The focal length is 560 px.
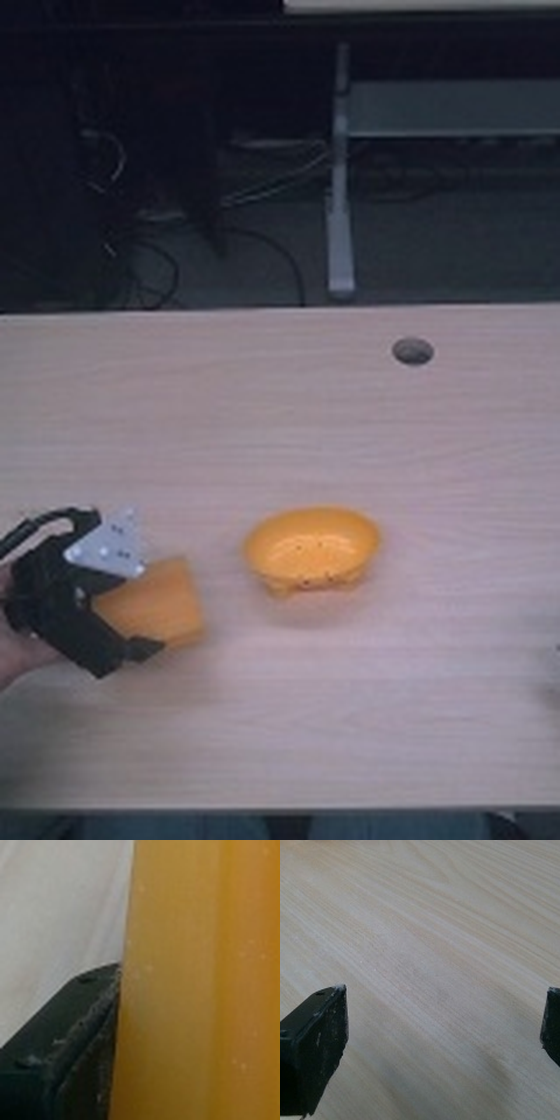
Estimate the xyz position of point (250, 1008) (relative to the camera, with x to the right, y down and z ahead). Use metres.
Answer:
(0.015, 0.004, 0.078)

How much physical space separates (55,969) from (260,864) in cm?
11.7

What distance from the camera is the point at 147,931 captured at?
3.31 inches

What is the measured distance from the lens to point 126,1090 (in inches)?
3.21

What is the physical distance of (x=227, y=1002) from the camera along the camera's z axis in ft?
0.26

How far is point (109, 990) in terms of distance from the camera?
0.09 metres

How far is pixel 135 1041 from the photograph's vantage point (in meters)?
0.08

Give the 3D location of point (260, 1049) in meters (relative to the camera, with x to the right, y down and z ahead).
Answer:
(0.017, 0.010, 0.076)

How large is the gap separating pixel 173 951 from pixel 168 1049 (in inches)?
0.55

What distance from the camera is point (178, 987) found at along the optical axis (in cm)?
8.1

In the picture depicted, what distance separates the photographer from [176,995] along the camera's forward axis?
81 millimetres

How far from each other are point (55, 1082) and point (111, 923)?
0.12m

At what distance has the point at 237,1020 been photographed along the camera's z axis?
0.255 ft

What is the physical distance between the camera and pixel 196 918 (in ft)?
0.27

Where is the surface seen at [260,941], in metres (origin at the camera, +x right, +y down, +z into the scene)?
(0.017, -0.006, 0.078)
